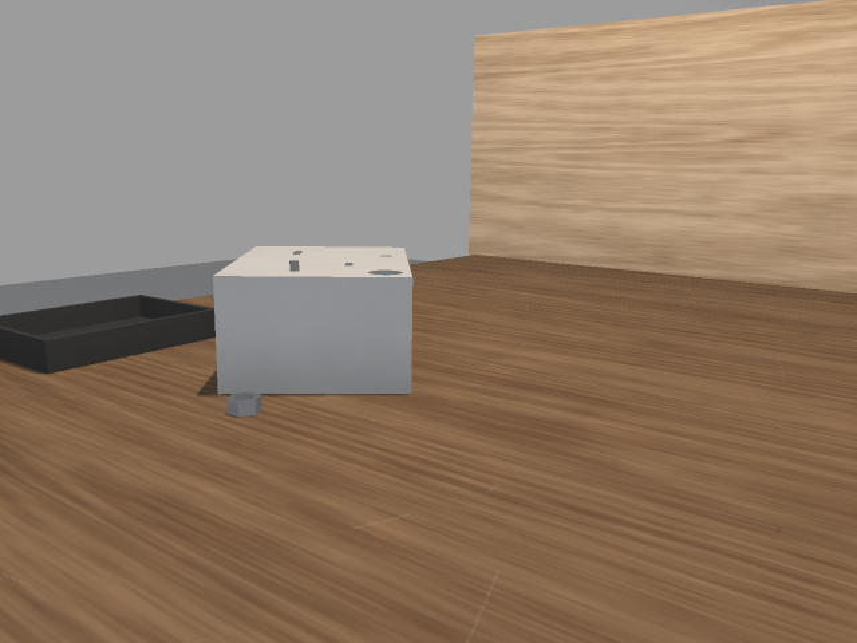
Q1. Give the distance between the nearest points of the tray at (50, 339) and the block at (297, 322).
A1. Around 2.9 cm

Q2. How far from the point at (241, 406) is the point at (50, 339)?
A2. Around 15.7 cm

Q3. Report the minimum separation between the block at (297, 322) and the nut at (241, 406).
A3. Around 2.3 cm

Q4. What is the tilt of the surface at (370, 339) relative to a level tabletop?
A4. Around 90 deg

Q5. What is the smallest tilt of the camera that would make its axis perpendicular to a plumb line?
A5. Around 12 deg

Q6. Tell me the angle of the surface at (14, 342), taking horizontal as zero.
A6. Around 90 deg

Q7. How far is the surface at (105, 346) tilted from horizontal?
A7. Around 90 deg

